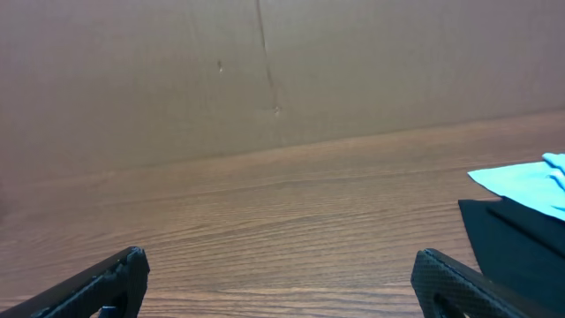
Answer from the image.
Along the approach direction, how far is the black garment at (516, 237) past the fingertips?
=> 168 mm
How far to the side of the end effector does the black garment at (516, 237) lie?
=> right: 249 mm
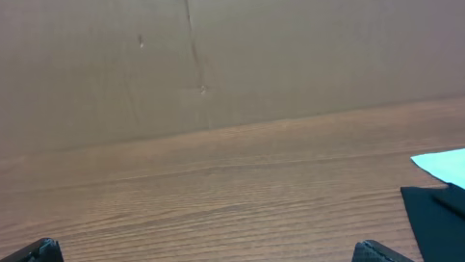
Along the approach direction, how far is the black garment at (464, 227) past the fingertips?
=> 168 mm
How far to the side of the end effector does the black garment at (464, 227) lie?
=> right: 249 mm
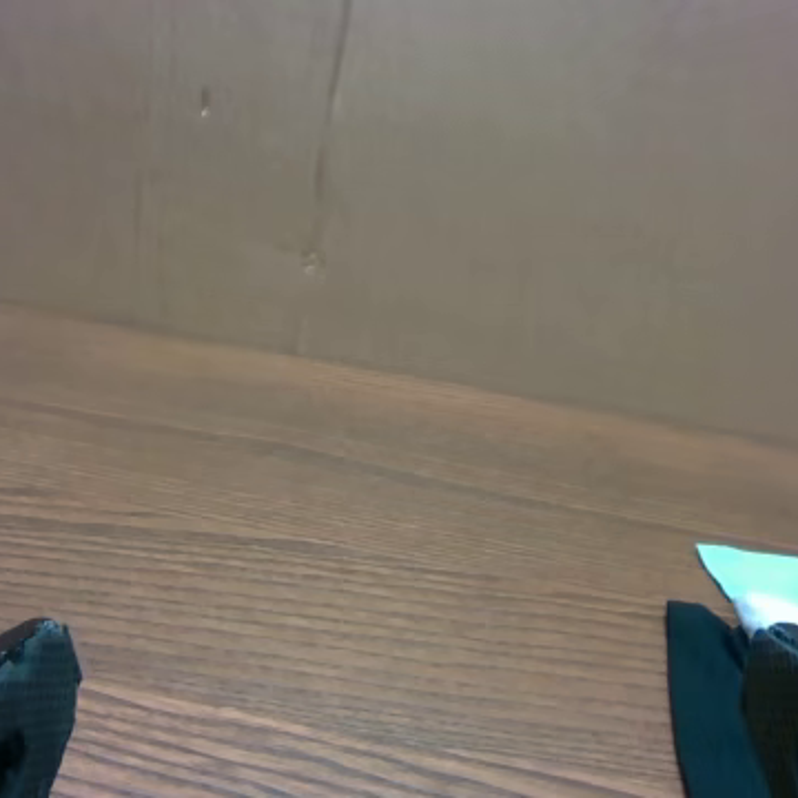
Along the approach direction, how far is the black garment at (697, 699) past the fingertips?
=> 183 mm
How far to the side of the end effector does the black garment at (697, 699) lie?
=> right: 139 mm
